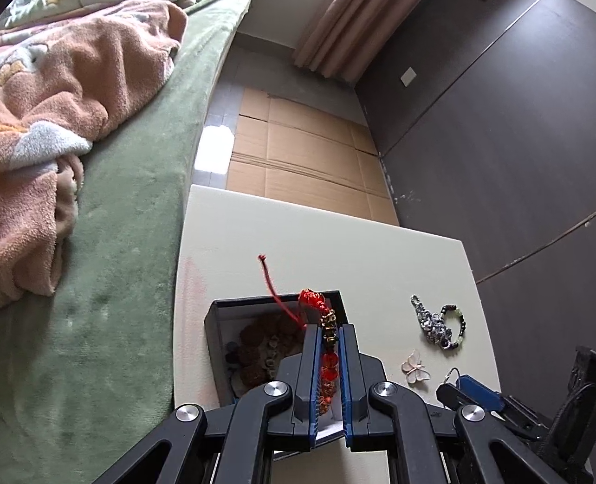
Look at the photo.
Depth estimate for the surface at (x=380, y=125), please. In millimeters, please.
Maybe 1302 millimeters.
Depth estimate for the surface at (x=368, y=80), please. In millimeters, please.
Maybe 1455 millimeters.
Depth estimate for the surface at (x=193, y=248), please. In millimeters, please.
Maybe 253 millimeters.
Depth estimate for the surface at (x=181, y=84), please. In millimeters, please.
Maybe 365 millimeters.
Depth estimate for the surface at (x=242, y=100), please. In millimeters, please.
Maybe 1105 millimeters.
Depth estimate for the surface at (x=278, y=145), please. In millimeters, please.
Maybe 1047 millimeters.
